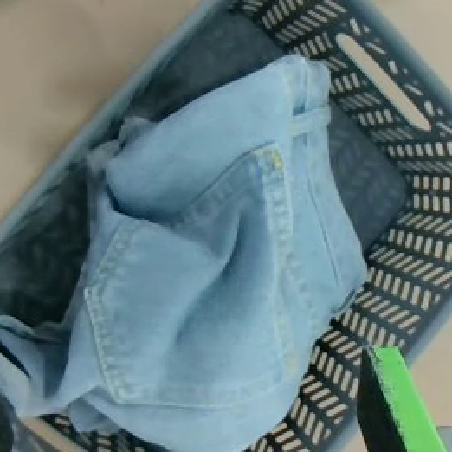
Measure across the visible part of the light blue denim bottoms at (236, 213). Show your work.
Physical size ≈ 25.9 cm
Opposite edges: (94, 430), (328, 76)
Apparent size = √((328 - 94)² + (430 - 76)²) = 424 px
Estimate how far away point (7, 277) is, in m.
0.382
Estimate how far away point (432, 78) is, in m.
0.337
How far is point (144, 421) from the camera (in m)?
0.311
